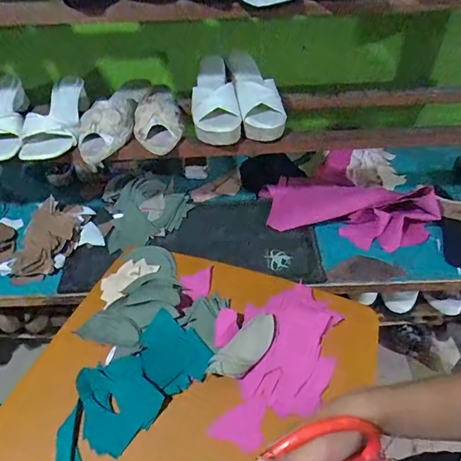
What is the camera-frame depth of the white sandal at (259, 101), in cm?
77.6
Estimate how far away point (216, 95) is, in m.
0.760
